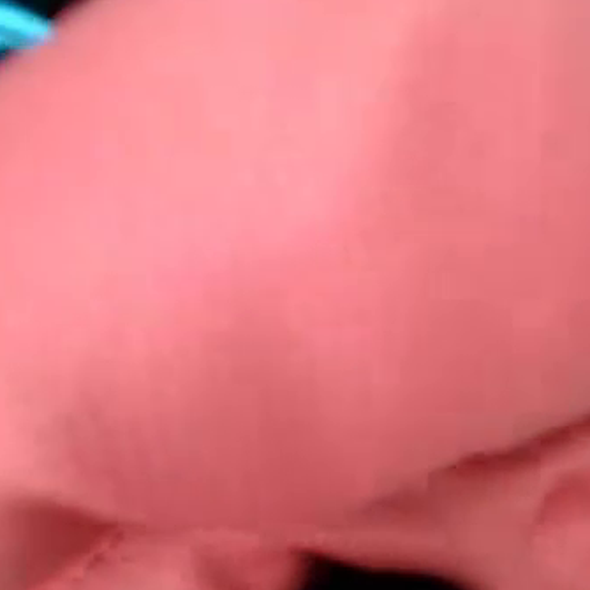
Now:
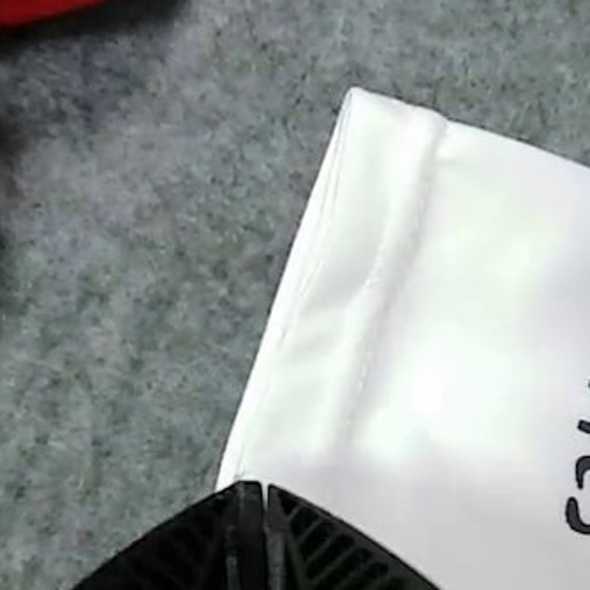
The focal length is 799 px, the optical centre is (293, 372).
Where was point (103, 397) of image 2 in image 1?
out of view
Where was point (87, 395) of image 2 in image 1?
out of view
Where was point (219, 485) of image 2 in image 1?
out of view
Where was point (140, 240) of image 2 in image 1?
out of view
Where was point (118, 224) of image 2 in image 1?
out of view
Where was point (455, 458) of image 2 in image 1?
out of view
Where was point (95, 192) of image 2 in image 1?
out of view
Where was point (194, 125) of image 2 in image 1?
out of view
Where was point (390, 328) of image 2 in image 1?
out of view
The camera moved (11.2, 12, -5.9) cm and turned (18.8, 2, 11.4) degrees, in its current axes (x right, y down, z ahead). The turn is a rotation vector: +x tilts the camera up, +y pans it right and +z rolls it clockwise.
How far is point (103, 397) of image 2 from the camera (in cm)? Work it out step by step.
Same point in image 1: out of view, so can't triangulate
Estimated depth ≈ 14.6 cm
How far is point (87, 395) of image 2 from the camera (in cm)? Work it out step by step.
Same point in image 1: out of view, so can't triangulate
Estimated depth ≈ 14.6 cm
